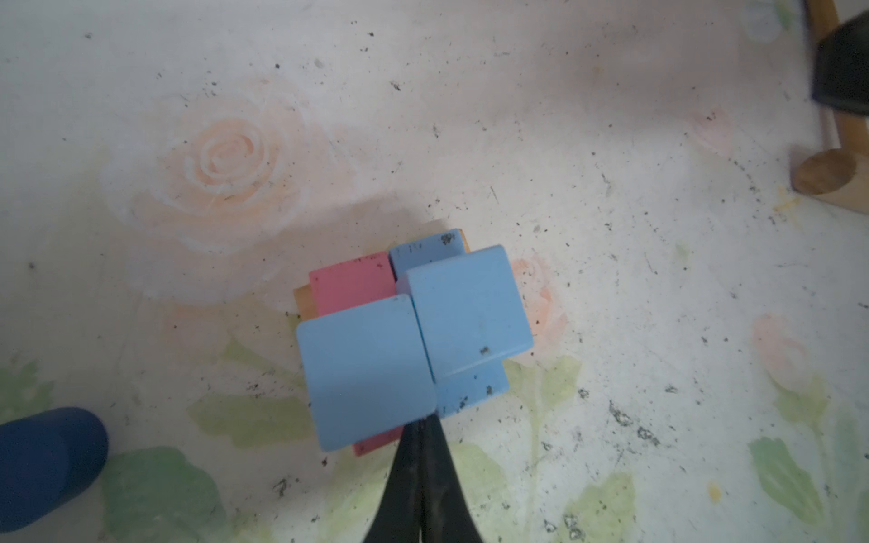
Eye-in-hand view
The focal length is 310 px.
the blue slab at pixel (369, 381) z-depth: 76 mm
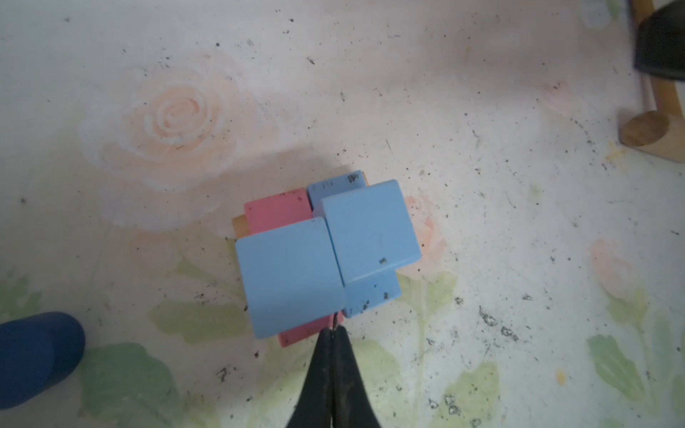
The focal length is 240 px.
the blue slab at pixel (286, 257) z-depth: 77 mm
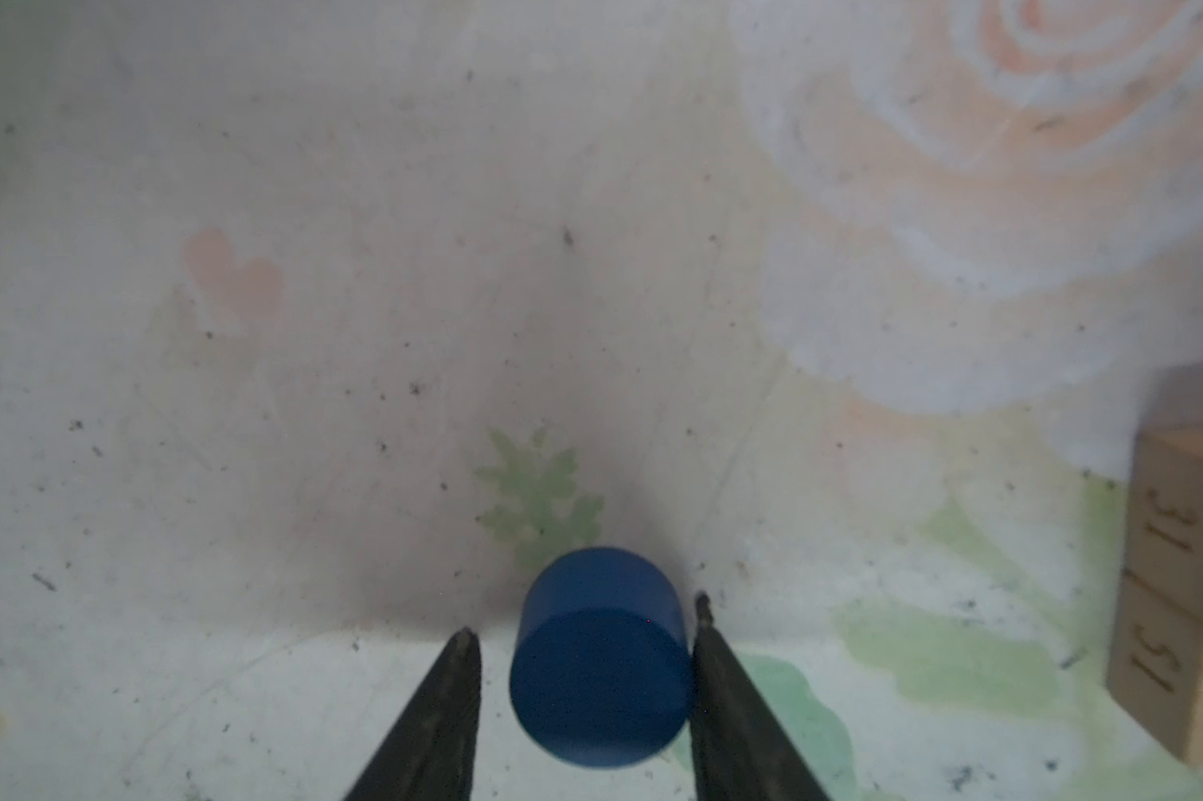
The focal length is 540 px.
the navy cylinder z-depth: 85 mm
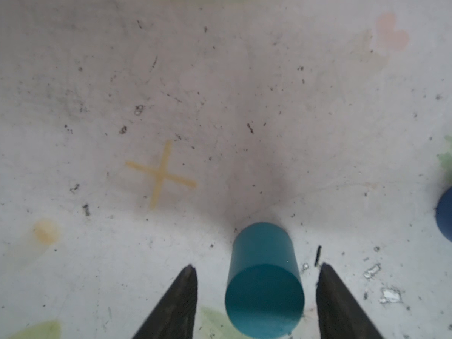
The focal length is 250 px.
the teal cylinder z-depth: 94 mm
